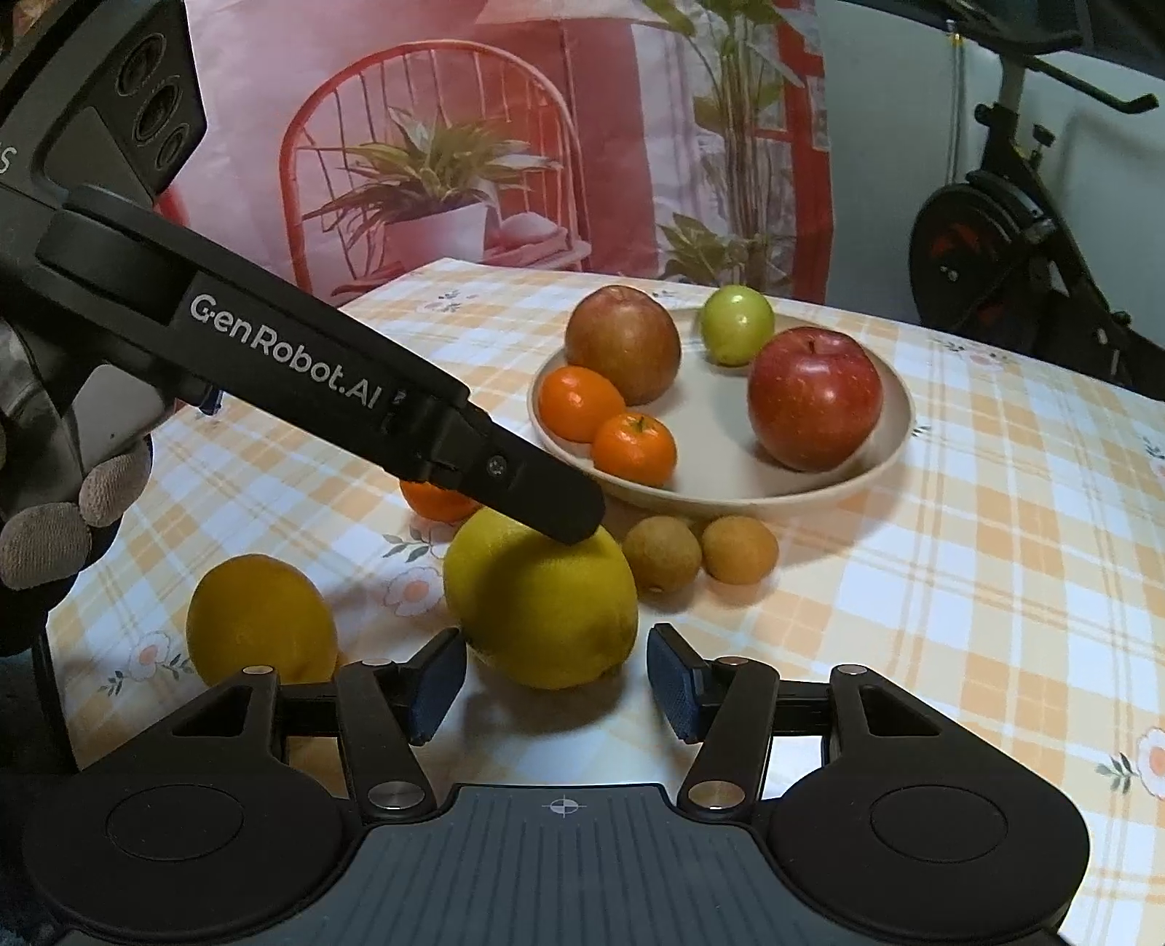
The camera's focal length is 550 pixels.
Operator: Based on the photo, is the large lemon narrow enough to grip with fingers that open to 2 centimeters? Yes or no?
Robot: No
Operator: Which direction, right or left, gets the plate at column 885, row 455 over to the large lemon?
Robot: Left
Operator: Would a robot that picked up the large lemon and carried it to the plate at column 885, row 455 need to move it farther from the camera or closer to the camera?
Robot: Farther
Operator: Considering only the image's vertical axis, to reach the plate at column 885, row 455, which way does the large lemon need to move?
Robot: Up
